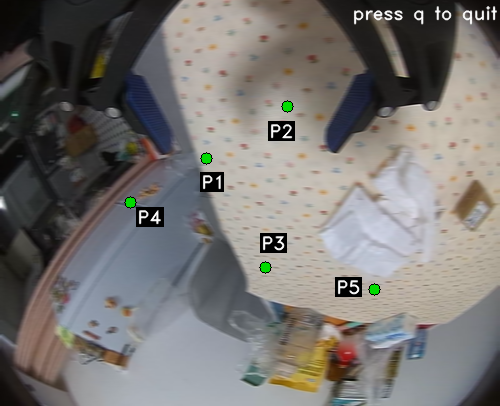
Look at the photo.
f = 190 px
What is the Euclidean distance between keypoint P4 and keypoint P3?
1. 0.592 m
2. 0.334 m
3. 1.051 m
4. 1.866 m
3
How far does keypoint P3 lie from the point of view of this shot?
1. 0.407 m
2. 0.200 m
1
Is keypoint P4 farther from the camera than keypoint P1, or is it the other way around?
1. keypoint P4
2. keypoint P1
1
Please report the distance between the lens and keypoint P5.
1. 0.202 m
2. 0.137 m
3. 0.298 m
3
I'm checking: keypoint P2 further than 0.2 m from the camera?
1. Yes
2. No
2
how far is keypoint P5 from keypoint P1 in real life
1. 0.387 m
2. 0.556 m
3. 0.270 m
1
